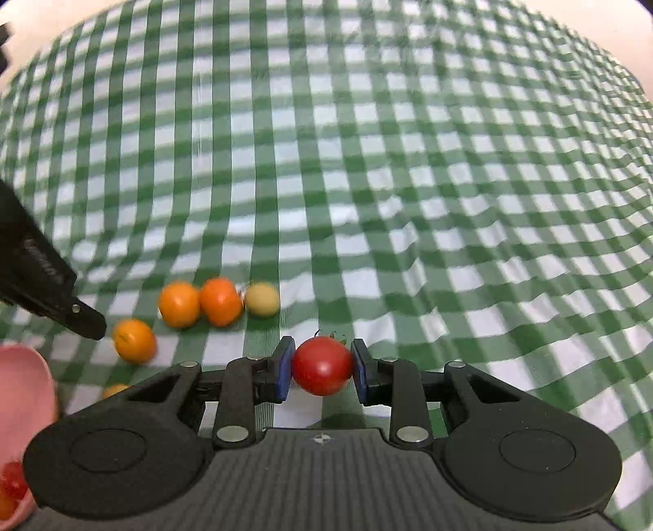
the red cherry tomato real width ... 26 mm.
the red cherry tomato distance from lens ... 120 mm.
